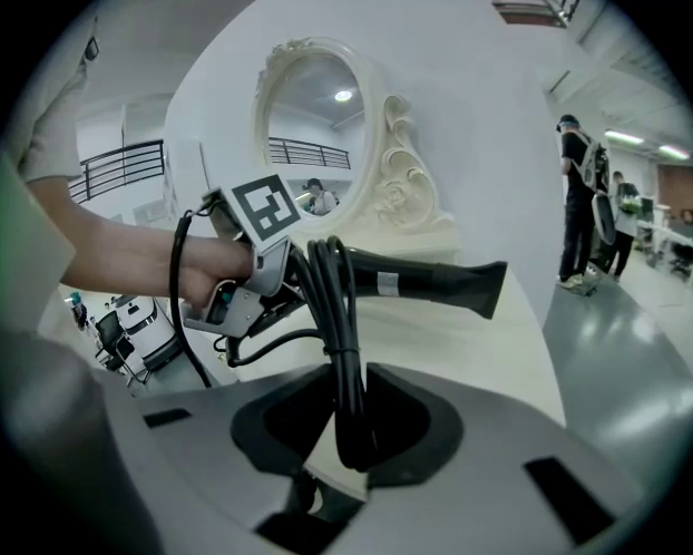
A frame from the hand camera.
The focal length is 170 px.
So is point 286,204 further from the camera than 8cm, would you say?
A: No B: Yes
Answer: B
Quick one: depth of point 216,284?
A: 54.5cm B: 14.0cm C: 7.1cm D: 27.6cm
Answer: B
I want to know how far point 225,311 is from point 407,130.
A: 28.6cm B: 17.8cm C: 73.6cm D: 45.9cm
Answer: D
